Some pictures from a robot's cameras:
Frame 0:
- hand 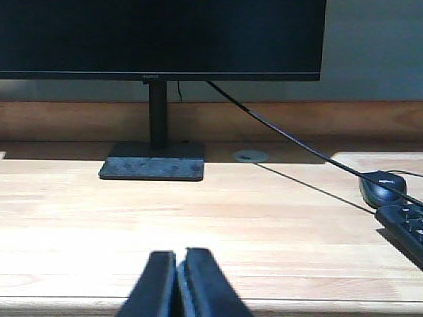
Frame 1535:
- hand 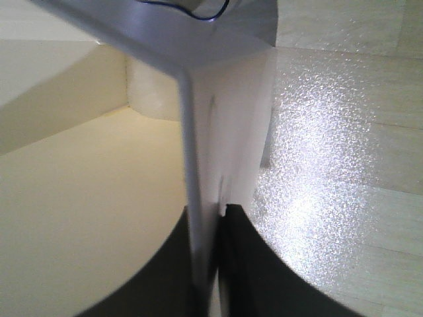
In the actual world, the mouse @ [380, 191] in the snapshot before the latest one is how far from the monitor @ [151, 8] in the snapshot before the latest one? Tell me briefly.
Around 44.4 cm, point to point.

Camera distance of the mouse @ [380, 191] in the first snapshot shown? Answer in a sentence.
It's roughly 71.9 cm from the lens.

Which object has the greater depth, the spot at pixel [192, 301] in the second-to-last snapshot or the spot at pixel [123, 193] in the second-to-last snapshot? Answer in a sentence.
The spot at pixel [123, 193] in the second-to-last snapshot is farther.

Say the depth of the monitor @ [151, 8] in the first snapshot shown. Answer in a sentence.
The monitor @ [151, 8] in the first snapshot shown sits about 78.8 cm away.

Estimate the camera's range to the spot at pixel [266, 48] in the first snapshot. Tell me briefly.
Close to 80.6 cm.

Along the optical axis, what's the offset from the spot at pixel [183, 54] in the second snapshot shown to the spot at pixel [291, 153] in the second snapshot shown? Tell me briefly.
Around 60.4 cm, I think.

